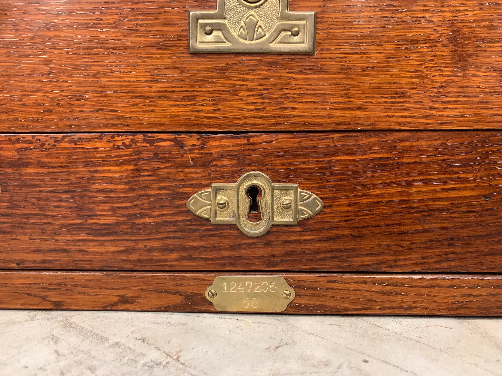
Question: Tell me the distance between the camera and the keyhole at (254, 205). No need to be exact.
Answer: ~280 millimeters

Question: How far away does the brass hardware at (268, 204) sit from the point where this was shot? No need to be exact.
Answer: ~274 millimeters

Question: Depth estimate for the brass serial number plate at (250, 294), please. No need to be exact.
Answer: ~280 millimeters

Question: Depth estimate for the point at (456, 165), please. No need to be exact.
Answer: ~267 millimeters

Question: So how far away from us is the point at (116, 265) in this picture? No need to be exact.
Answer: ~280 millimeters

